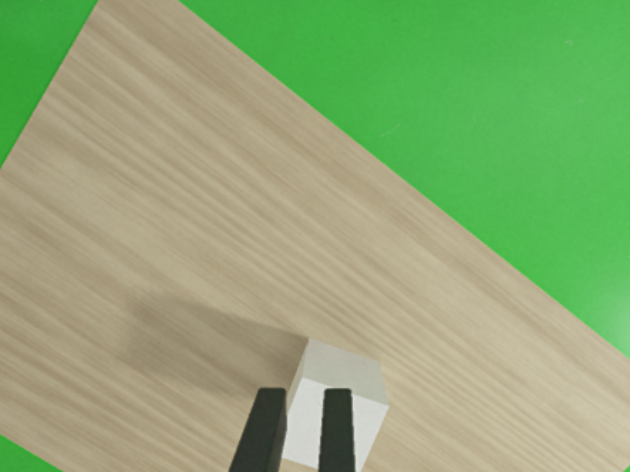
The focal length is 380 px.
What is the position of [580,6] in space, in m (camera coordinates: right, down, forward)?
(0.127, -0.108, 0.178)

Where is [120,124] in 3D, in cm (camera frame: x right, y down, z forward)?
(-9.6, -5.5, 20.0)

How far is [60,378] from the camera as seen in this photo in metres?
0.224

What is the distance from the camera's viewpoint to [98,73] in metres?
0.197

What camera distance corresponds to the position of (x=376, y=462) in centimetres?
22.1

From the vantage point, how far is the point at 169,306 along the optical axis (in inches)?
8.40

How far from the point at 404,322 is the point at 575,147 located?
126mm

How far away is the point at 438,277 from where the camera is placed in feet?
0.660

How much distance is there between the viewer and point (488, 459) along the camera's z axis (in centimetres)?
21.6

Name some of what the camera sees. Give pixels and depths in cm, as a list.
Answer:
- block [307,401]: 17.1 cm

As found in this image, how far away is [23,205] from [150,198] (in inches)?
2.58

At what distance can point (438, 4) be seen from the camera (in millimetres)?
182

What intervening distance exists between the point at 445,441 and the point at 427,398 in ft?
0.100

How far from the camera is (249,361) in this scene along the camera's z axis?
0.707 ft
